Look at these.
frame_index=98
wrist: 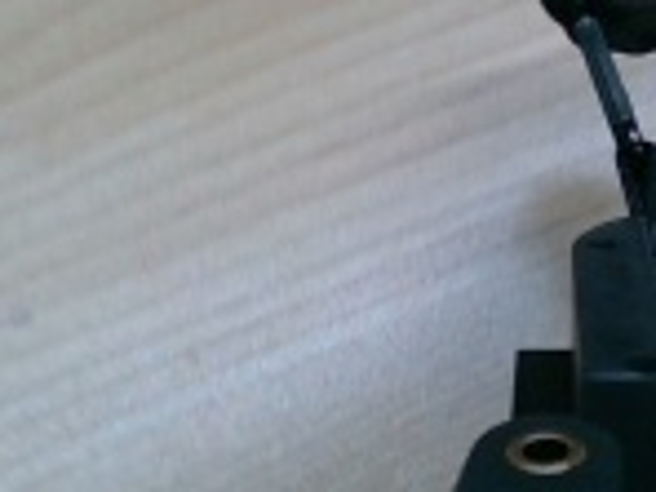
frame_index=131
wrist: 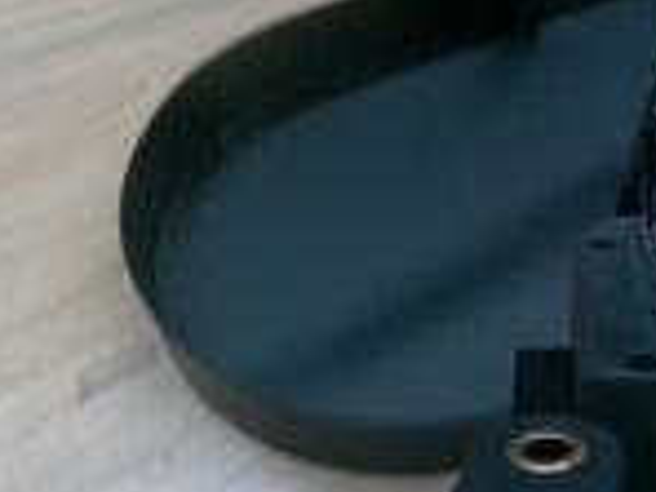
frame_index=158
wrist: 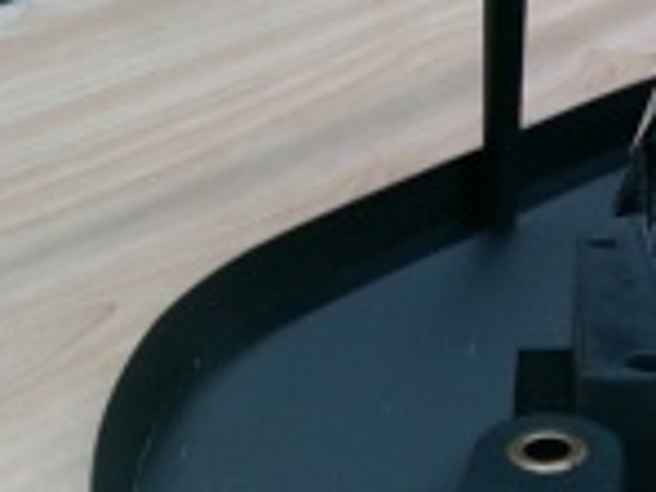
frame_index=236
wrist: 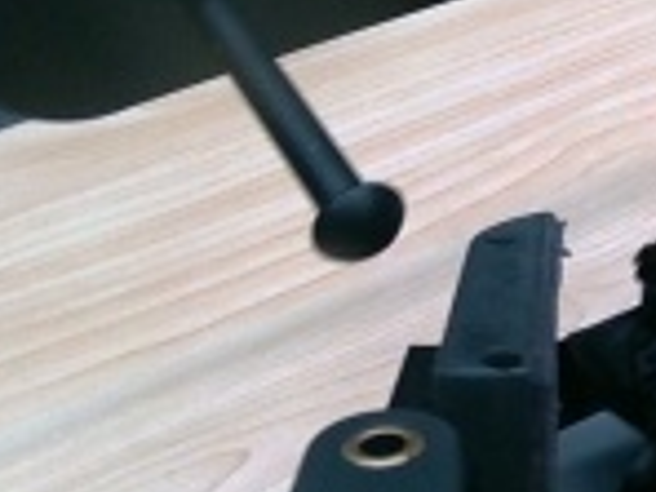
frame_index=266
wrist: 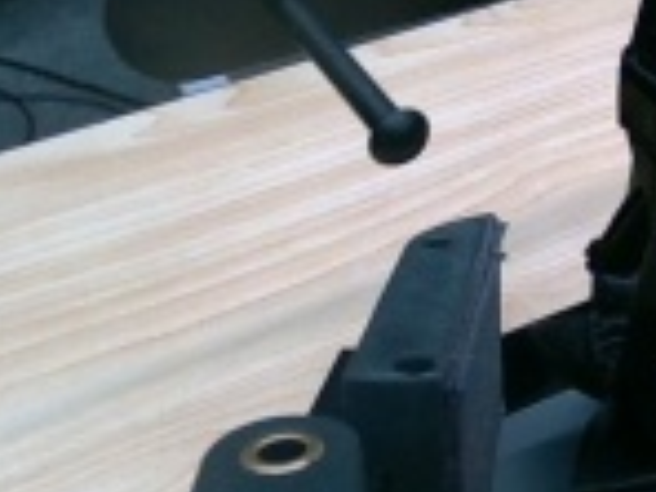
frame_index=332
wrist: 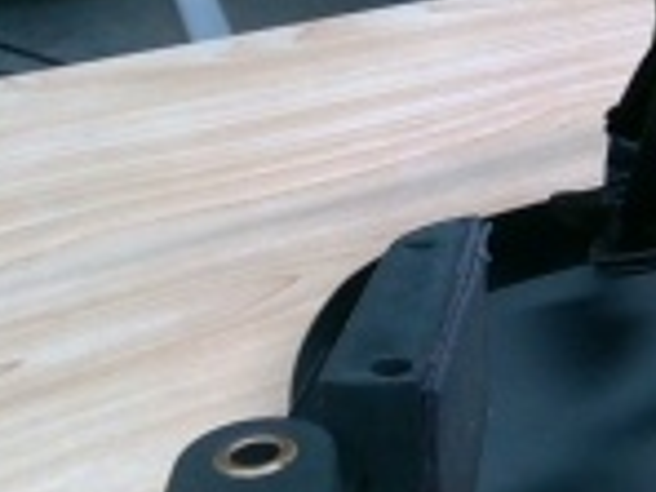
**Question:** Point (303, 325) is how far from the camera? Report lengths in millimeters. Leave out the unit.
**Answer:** 363

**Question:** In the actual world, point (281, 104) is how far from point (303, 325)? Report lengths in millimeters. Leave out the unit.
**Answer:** 137

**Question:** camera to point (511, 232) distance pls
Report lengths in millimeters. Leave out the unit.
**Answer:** 357

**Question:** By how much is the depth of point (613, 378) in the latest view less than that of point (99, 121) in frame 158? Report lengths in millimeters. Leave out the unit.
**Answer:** 61

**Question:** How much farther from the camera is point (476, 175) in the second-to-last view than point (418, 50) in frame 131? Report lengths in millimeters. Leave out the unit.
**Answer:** 65

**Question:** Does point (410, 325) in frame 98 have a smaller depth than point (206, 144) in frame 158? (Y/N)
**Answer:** Y.

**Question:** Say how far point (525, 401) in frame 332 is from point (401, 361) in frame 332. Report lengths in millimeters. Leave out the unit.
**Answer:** 262

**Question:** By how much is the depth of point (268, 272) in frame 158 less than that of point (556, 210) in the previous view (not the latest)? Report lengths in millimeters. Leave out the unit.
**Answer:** 69

